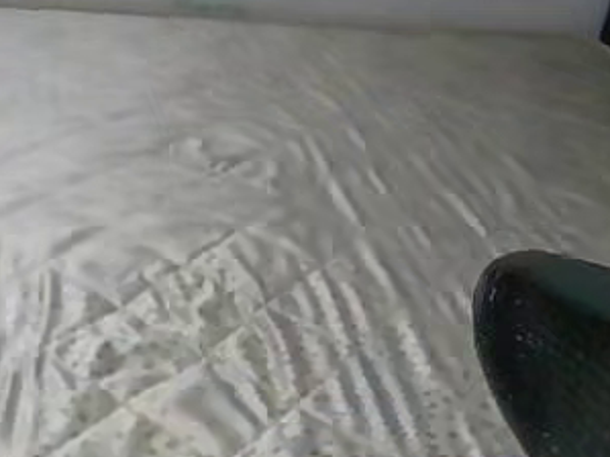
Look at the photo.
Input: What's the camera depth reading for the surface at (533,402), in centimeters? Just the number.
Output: 9.5
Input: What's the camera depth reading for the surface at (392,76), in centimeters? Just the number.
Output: 129.2
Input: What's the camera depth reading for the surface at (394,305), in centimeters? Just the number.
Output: 77.4
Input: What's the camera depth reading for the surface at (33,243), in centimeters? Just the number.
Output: 75.9
